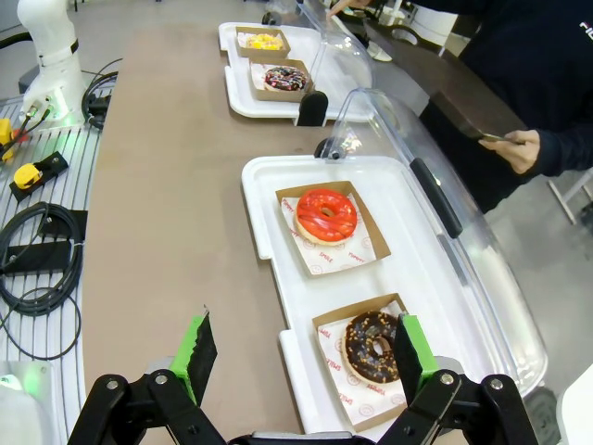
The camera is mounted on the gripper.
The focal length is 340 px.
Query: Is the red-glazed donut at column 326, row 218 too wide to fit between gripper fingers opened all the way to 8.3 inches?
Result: No.
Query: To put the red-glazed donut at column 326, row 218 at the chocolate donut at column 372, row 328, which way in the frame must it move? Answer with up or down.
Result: Down.
